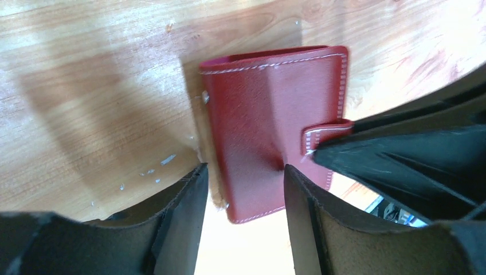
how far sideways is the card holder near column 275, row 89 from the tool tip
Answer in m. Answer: 0.016 metres right, more or less.
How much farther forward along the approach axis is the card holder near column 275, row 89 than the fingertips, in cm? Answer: Around 1.9 centimetres forward.
